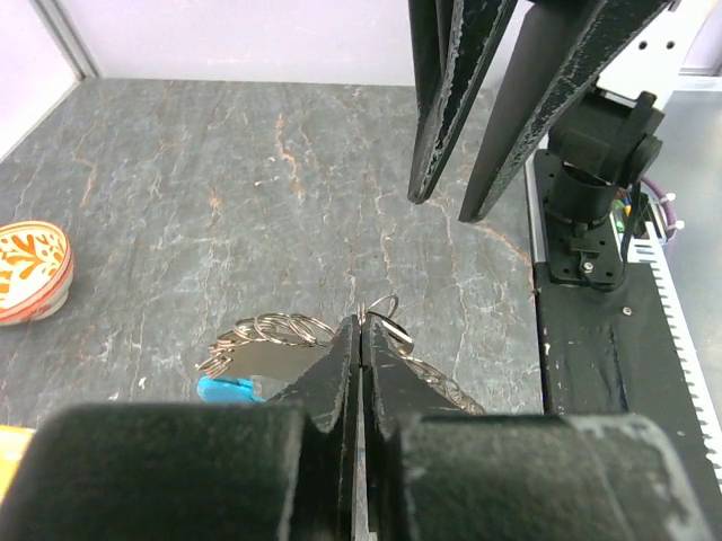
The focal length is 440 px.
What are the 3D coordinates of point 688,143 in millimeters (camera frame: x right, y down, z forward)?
(404, -162, 550)

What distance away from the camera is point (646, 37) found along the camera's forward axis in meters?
0.337

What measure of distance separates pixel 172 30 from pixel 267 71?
0.158m

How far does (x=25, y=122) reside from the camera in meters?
0.657

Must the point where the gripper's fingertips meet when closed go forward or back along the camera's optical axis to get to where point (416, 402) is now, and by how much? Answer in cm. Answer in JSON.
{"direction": "back", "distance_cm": 6.8}

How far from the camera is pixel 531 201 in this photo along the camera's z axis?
0.502 m

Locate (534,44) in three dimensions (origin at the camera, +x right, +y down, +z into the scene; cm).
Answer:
(4.7, -6.4, 12.3)

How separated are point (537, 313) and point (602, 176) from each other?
136mm

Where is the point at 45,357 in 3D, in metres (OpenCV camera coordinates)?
(-0.306, 0.082, 0.416)

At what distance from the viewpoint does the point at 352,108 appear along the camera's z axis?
0.634 meters

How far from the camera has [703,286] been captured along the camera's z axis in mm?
423

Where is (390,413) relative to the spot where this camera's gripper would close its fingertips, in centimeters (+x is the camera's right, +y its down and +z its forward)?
(0.6, 0.5, -7.6)

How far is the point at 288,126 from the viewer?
2.026ft

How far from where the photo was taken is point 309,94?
66.4cm

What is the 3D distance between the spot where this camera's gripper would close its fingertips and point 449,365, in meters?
0.261

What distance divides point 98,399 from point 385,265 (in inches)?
11.53

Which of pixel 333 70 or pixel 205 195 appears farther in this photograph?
pixel 333 70

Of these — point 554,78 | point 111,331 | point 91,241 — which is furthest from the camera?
point 91,241

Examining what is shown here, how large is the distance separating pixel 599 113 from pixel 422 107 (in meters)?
0.297

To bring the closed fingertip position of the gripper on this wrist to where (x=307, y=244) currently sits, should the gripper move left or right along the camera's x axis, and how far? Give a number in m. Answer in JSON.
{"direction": "left", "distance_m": 0.064}

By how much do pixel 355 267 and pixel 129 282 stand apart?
0.241m

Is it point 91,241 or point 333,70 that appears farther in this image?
point 333,70

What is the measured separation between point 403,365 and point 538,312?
1.159ft

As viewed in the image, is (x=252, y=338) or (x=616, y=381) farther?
(x=616, y=381)

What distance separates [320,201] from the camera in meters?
0.523

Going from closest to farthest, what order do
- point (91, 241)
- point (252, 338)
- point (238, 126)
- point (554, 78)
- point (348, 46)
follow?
point (554, 78), point (252, 338), point (91, 241), point (238, 126), point (348, 46)

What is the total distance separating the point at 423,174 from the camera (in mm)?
134
